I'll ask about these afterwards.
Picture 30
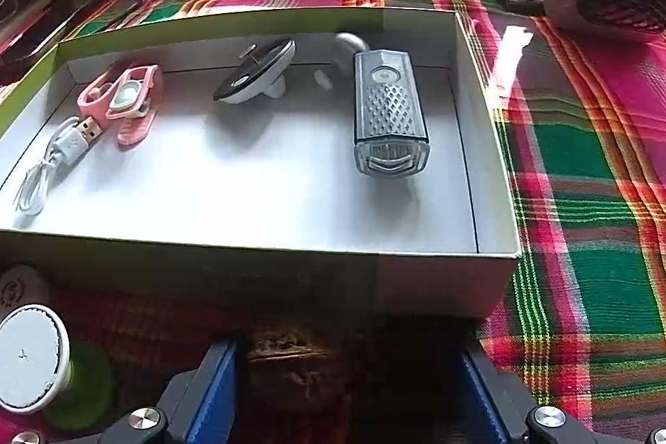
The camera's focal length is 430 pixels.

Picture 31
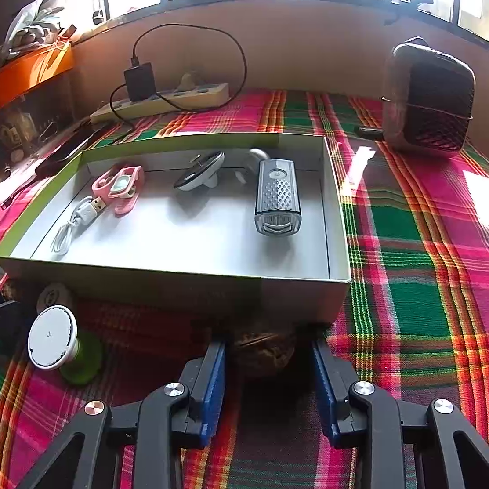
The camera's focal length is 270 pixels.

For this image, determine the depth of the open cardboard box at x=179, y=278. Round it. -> approximately 11 cm
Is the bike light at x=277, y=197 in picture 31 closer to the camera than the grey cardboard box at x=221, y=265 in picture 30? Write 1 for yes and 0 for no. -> 0
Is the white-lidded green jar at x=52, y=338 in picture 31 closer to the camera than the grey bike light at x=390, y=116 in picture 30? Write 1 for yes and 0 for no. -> 1
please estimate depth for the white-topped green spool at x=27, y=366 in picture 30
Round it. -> approximately 9 cm
